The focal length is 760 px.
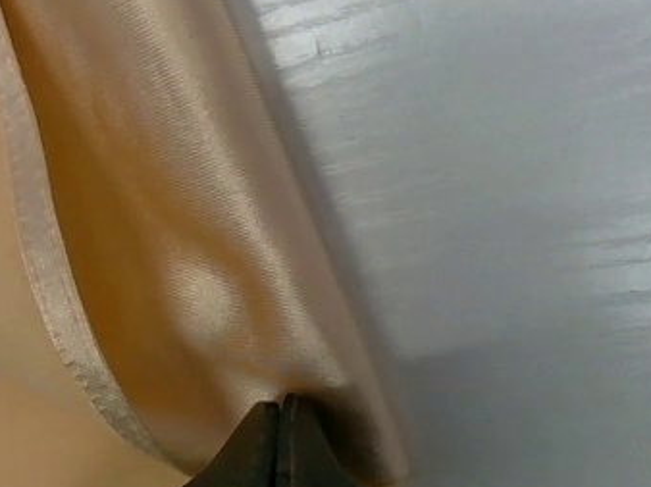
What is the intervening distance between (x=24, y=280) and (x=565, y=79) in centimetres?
10.3

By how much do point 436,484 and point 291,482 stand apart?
5.6 centimetres

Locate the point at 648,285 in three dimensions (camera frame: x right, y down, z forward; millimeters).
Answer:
(53, 7, 126)

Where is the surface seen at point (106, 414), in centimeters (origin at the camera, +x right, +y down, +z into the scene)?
(-4.3, 3.4, 14.6)

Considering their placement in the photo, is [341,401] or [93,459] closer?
[341,401]

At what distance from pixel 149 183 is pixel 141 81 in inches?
0.68

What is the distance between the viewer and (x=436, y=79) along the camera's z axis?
126 mm

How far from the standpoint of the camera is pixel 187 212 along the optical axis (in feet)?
0.430

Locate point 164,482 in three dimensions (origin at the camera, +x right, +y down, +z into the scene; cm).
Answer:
(-3.3, 5.0, 15.3)

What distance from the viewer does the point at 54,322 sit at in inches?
5.67

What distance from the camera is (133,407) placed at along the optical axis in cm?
14.5

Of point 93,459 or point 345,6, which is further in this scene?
point 93,459

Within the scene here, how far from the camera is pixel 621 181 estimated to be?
12.3 centimetres

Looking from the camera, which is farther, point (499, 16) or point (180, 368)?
point (180, 368)

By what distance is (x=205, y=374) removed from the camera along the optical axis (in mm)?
140

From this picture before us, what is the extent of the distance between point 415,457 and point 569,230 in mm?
52

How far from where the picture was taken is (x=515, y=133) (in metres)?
0.125

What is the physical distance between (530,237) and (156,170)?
0.209 ft

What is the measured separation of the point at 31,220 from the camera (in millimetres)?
141

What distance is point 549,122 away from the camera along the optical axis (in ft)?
0.404
